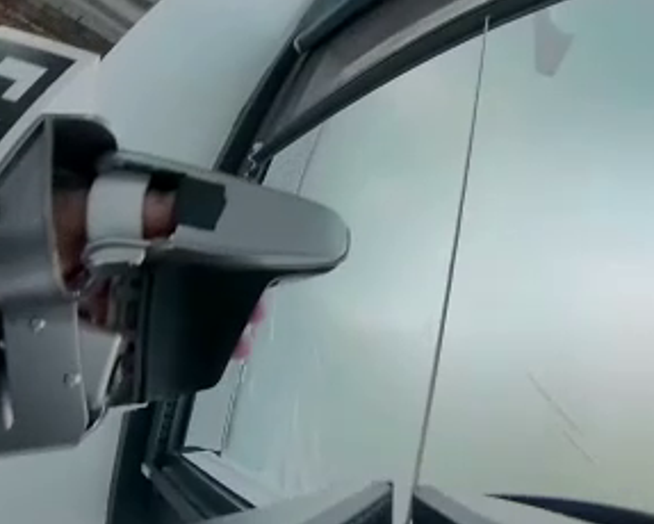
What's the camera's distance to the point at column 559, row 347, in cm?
16.5 centimetres, roughly.
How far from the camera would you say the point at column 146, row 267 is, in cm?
It's 13.2 centimetres away.
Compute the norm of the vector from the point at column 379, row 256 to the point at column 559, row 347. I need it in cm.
Around 19.1 centimetres.
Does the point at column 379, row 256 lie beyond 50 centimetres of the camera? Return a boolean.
false
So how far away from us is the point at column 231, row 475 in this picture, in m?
The point at column 231, row 475 sits about 0.333 metres away.
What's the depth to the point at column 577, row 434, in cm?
It's roughly 13.5 centimetres from the lens.
